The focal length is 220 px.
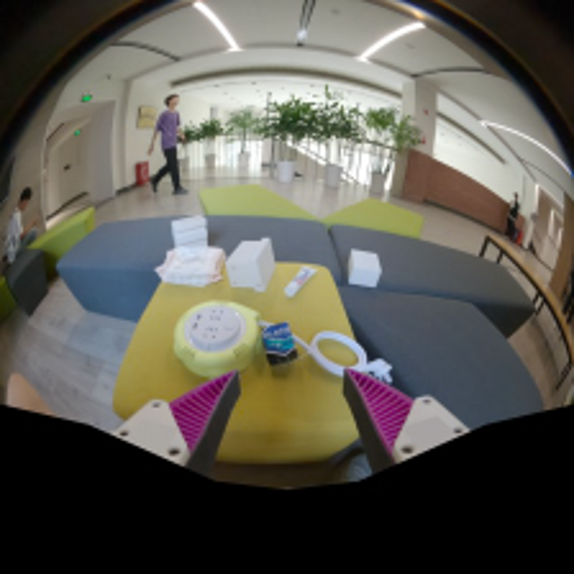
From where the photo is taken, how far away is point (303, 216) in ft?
3.410

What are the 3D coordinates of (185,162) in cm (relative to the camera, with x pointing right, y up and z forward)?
(-271.0, 329.8, 485.6)

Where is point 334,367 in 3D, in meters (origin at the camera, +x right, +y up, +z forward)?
(0.070, -0.121, 0.314)

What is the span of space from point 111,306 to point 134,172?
14.763ft

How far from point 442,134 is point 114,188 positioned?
26.852 ft

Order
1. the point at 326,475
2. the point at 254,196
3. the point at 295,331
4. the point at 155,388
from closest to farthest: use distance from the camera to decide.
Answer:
the point at 155,388, the point at 295,331, the point at 326,475, the point at 254,196

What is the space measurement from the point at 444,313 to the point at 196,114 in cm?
743.7

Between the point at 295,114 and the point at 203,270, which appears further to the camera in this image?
the point at 295,114

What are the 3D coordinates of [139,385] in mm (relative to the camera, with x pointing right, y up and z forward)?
(-229, -154, 264)

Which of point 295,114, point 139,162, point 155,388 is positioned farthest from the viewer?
point 139,162

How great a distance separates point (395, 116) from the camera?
2870 mm

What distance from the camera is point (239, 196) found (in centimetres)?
125.1

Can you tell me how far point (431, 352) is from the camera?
0.406 meters

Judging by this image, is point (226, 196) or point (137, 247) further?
point (226, 196)

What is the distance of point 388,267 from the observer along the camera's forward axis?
26.54 inches

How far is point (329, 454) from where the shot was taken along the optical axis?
39.2 cm

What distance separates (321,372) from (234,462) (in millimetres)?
341

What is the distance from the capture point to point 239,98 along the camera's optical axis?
463.0cm

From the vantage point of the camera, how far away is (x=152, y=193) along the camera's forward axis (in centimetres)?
313.0

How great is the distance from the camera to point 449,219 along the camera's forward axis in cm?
346.1

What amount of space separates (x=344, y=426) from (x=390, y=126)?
453.0 centimetres

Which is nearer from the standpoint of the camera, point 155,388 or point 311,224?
point 155,388

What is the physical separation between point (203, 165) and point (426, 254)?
6.073 metres
